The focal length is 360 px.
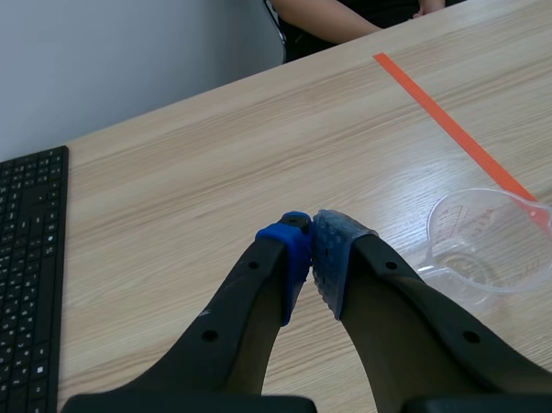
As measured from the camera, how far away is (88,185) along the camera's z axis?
528 millimetres

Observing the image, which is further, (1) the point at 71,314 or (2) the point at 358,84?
(2) the point at 358,84

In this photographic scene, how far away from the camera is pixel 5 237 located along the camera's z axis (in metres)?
0.471

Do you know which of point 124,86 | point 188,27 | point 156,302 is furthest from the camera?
point 188,27

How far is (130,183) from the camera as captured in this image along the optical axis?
51.3cm

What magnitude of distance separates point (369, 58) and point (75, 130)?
559 mm

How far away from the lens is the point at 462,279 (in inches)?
10.35

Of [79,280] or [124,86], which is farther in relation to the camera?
[124,86]

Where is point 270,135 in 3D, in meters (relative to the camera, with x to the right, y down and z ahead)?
(-0.008, -0.101, 0.520)

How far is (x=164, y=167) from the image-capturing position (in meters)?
0.521

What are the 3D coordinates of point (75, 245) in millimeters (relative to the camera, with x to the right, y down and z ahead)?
(-257, 51, 464)

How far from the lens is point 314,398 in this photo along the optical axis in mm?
309

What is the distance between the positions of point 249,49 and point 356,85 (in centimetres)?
61.3

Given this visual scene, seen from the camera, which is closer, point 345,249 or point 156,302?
point 345,249

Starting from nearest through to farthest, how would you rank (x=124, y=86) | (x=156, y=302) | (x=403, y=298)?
1. (x=403, y=298)
2. (x=156, y=302)
3. (x=124, y=86)

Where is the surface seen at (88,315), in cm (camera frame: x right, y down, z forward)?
(-20.8, 12.1, 40.0)

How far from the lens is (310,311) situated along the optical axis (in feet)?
1.168

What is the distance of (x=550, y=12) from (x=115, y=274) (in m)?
0.770

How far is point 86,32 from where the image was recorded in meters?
0.679

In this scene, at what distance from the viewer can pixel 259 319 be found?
0.065m

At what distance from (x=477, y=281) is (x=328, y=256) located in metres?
0.327

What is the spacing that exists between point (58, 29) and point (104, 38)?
0.092m

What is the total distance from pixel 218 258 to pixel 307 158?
0.578 feet
